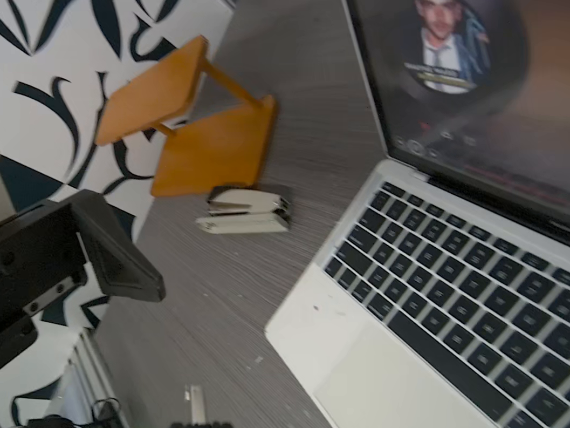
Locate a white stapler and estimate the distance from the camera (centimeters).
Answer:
[247, 211], 46.3 centimeters

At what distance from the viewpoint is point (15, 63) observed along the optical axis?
53.5 centimetres

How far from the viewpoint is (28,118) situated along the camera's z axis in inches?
22.12

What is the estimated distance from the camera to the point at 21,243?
0.589ft

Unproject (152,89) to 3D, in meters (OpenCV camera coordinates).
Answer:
(-0.190, -0.164, 0.493)

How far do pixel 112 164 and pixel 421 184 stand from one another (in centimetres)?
56.9

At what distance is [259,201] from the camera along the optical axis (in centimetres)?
45.5

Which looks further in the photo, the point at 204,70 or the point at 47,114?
the point at 47,114

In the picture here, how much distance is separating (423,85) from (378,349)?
0.198m

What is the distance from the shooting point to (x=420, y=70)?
0.896 feet

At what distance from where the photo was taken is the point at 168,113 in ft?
1.430

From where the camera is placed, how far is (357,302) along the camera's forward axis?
35.8cm

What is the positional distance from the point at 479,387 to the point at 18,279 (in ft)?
1.036

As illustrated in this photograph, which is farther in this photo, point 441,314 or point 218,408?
point 218,408

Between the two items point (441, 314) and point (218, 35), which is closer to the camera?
point (441, 314)

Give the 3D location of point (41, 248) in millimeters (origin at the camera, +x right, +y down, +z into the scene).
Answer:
(-147, 19, 192)

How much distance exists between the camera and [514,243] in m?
0.304

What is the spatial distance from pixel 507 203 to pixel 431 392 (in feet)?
0.470
